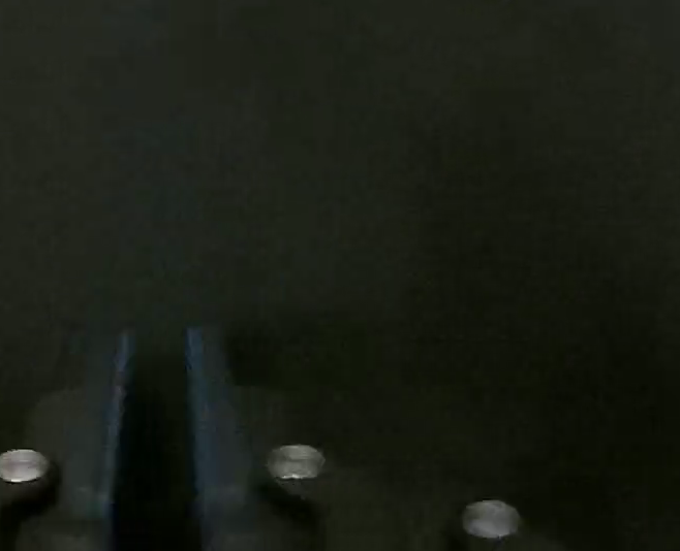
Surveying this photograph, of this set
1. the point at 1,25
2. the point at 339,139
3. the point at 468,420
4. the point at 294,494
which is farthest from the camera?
the point at 1,25

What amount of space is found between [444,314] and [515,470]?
0.032 metres

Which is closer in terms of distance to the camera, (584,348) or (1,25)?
(584,348)

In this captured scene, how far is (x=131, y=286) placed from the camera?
0.414 ft

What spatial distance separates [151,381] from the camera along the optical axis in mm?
114

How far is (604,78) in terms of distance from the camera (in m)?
0.135

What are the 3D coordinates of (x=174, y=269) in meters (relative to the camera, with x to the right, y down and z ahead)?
(-0.034, -0.001, 0.128)

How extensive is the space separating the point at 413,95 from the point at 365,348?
0.189 feet

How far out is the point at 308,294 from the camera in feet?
0.400

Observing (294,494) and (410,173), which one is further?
(410,173)

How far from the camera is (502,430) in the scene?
11.0 centimetres

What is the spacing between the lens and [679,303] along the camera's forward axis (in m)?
0.114

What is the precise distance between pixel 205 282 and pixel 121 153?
0.042 metres

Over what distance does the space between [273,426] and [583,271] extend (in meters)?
0.068

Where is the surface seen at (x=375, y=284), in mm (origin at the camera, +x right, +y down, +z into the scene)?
(7, 2, 122)

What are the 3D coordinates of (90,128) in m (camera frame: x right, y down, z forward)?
(-0.061, -0.036, 0.146)

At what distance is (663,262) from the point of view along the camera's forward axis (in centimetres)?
11.7

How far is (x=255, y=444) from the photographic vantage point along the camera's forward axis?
85mm

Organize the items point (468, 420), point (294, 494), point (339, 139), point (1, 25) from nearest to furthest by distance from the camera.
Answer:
point (294, 494) → point (468, 420) → point (339, 139) → point (1, 25)

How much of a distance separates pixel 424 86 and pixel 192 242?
0.062 metres

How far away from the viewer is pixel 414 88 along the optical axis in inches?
5.45

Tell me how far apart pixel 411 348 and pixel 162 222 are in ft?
0.194
